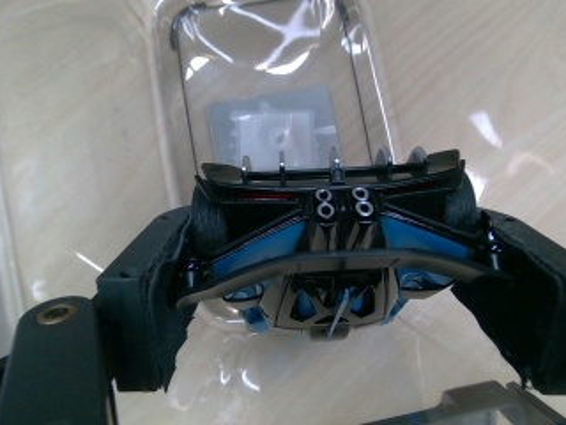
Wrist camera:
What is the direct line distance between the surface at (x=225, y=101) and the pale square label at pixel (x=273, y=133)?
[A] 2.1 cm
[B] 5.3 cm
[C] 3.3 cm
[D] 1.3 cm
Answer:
C
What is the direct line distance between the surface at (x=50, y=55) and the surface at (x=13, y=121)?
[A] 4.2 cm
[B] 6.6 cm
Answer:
A
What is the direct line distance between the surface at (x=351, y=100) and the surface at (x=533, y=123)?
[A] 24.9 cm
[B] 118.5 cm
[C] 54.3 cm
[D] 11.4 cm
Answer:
D
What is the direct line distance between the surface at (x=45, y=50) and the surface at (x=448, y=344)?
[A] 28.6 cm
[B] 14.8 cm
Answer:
A
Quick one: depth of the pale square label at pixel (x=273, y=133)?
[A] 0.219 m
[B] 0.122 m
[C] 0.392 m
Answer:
A
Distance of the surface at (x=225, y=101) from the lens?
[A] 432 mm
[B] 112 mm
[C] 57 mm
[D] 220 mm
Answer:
D
